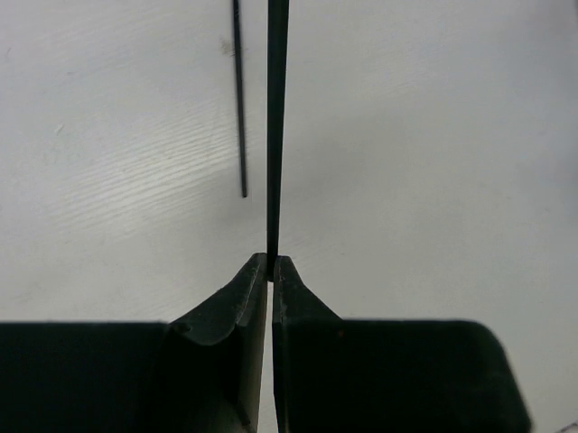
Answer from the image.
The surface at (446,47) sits 0.279m from the camera.
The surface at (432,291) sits 0.304m from the camera.
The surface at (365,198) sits 0.284m from the camera.
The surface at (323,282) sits 0.287m from the camera.
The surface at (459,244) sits 0.302m from the camera.
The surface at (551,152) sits 0.305m from the camera.
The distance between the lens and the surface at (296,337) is 0.033m.
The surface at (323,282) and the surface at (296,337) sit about 0.258m from each other.
